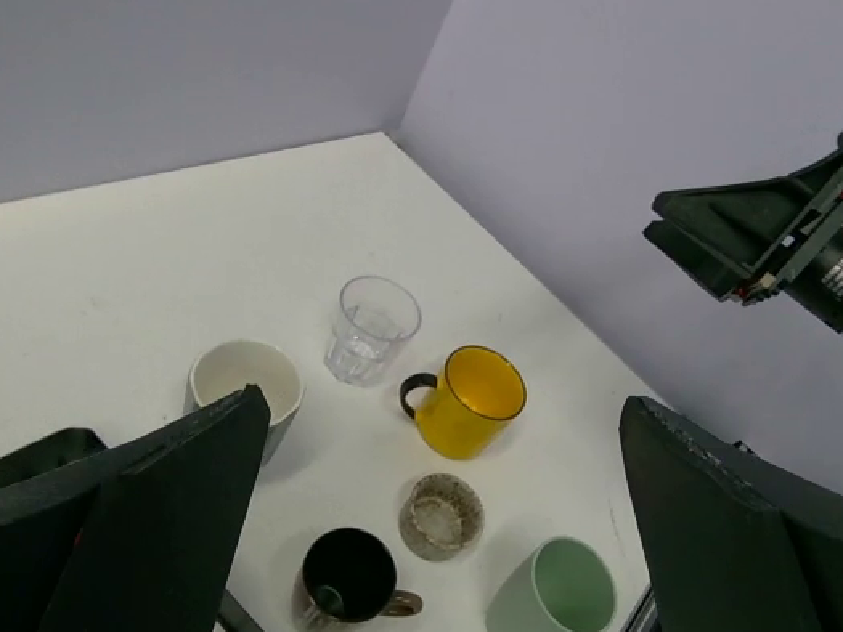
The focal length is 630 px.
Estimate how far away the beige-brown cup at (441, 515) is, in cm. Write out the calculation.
Actual span ≈ 7.7 cm
Edges: (410, 547), (470, 487)
Span in the image = √((470 - 410)² + (547 - 487)²) = 85 px
Distance = focal length · actual span / span in the image = 630 · 7.7 / 85 = 57.1 cm
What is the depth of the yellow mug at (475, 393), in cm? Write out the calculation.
Actual span ≈ 11.7 cm
Edges: (419, 432), (514, 367)
Span in the image = √((514 - 419)² + (432 - 367)²) = 115 px
Distance = focal length · actual span / span in the image = 630 · 11.7 / 115 = 64.1 cm
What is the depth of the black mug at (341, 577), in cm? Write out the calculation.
Actual span ≈ 7.2 cm
Edges: (296, 586), (396, 568)
Span in the image = √((396 - 296)² + (586 - 568)²) = 102 px
Distance = focal length · actual span / span in the image = 630 · 7.2 / 102 = 44.5 cm
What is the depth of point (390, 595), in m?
0.439
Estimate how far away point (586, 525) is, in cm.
66.6
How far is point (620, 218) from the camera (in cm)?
86.3
